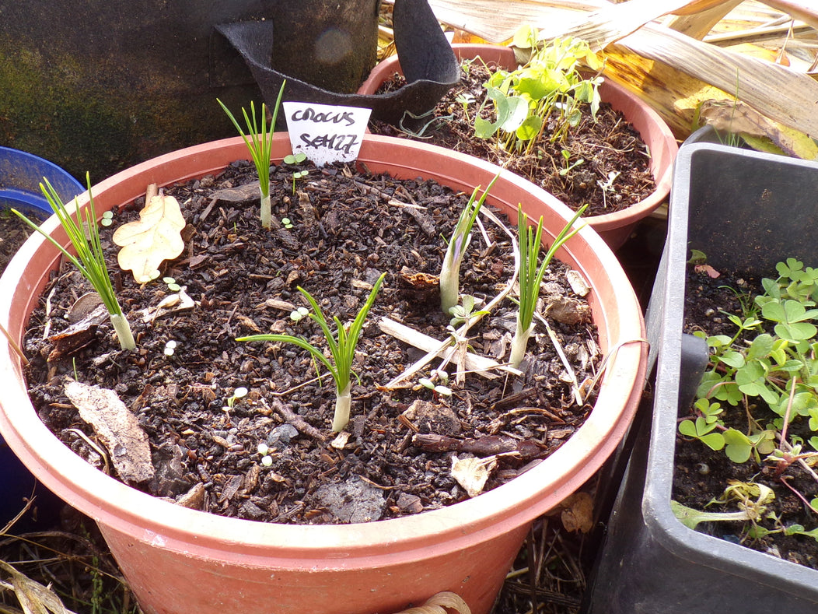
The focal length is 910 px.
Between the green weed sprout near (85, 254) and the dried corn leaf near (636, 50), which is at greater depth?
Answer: dried corn leaf
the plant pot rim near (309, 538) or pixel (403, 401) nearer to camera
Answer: plant pot rim near (309, 538)
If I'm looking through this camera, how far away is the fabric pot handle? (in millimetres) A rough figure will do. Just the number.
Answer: 558
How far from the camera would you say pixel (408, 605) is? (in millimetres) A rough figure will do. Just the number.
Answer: 375
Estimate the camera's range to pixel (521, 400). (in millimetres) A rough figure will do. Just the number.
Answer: 406
